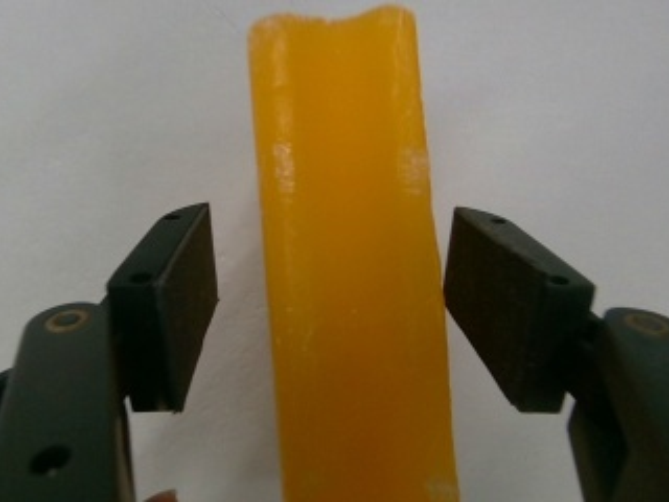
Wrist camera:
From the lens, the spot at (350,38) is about 76 millimetres away.
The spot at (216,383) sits 134 millimetres from the camera.
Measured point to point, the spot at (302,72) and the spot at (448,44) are 89 millimetres apart.
